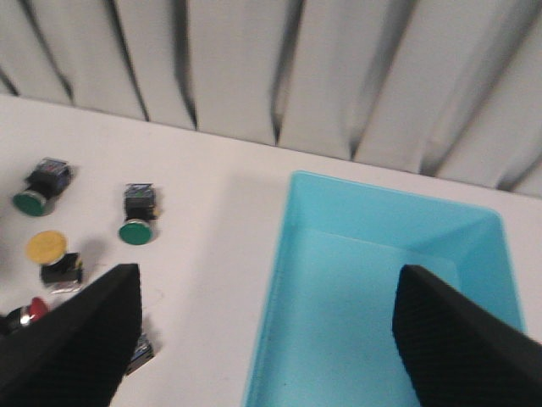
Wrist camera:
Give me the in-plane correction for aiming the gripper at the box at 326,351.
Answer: 6.0 cm to the right, 24.7 cm down
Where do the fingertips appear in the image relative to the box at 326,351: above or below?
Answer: above
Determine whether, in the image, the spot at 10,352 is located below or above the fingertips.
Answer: below
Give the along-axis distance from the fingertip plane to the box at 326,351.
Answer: roughly 26.4 cm
